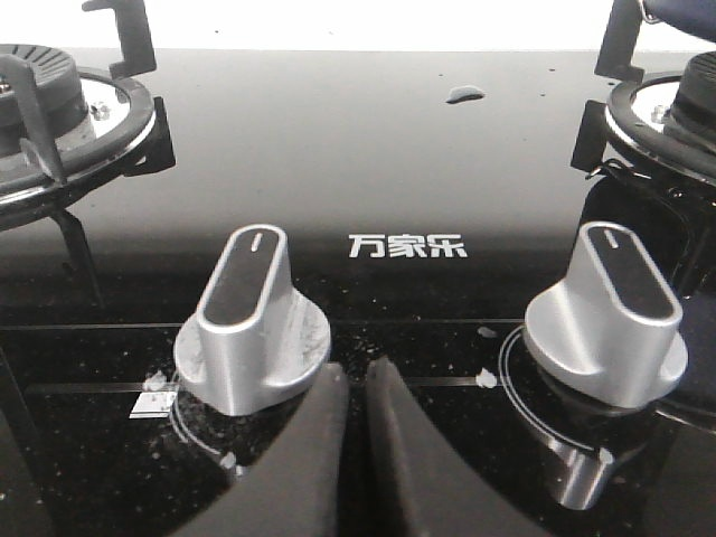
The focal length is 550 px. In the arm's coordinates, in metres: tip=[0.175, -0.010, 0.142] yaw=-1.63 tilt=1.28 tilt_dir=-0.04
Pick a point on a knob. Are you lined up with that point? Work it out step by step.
Knob: at (602, 327)
Where the gripper would land if lowered vertically: (358, 489)
Gap right in the image: about 0.060 m
Gap up in the image: about 0.025 m
Image right, in the arm's axes = (cos(yaw), sin(yaw)) = (cos(-1.63), sin(-1.63)) = (-0.059, -0.998)
Image up, in the arm's axes = (-sin(yaw), cos(yaw)) = (0.998, -0.059)
Move = gap right * image right + gap up * image up = 0.060 * (-0.059, -0.998) + 0.025 * (0.998, -0.059) = (0.021, -0.061) m
Target = tip + move = (0.175, -0.010) + (0.021, -0.061) = (0.196, -0.071) m
Length of the move = sqrt(0.021^2 + (-0.061)^2) = 0.065 m
Lined up (within 0.02 m)? 0.065 >= 0.02, so no
